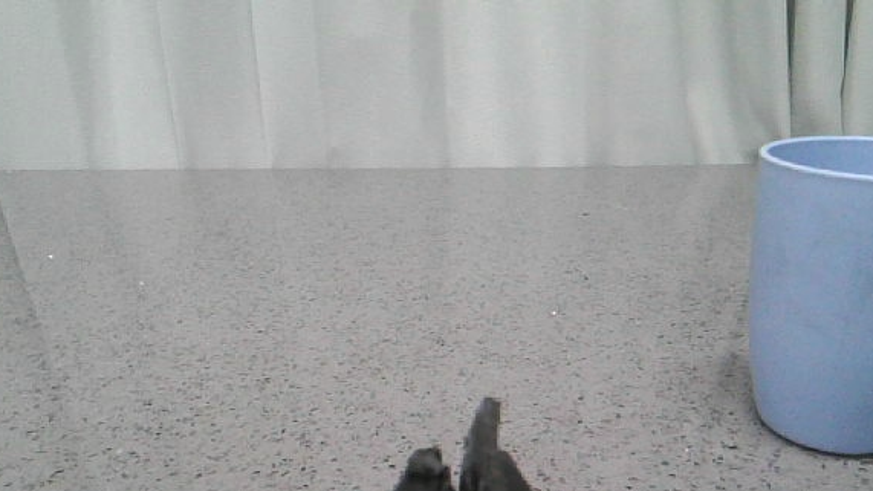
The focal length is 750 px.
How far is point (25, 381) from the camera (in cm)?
34.5
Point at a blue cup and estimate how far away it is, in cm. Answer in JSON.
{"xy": [853, 271], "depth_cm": 24.5}
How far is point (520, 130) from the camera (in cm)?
75.6
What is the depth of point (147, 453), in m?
0.29
